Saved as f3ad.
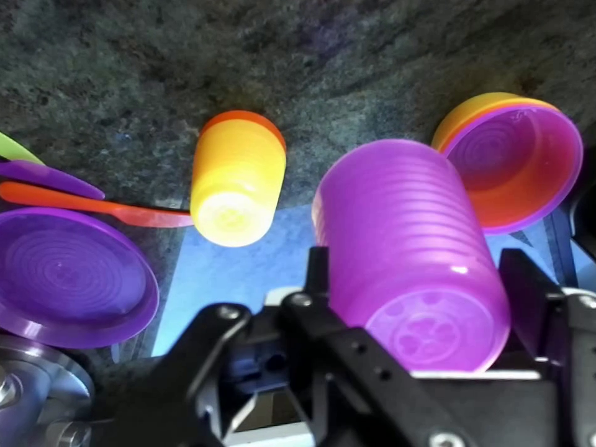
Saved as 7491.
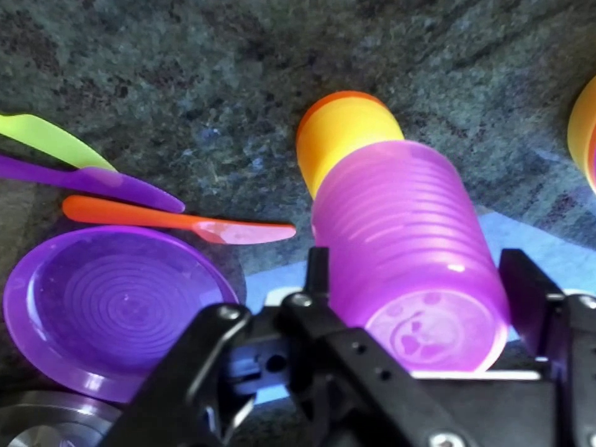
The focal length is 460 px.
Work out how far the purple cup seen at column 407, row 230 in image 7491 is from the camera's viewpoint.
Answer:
15.4 centimeters.
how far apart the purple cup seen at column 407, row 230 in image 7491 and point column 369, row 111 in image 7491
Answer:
15.3 centimeters.
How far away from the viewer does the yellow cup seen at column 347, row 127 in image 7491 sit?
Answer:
26.9 centimeters.
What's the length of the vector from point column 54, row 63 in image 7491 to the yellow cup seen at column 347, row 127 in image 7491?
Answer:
19.6 centimeters.
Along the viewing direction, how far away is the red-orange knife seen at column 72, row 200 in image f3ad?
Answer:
42.7 centimeters.
